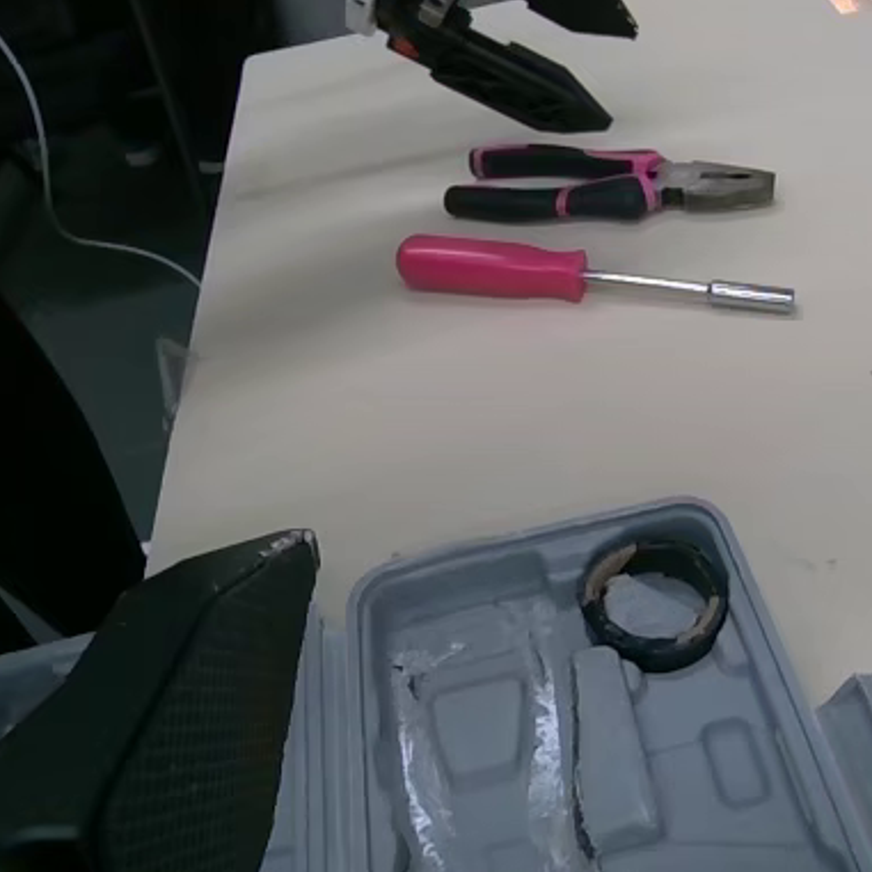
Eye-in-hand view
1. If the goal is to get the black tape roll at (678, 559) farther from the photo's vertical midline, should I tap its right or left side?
Left.
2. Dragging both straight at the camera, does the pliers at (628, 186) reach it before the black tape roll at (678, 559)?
No.
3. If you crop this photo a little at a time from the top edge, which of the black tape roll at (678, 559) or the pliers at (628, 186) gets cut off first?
The pliers.
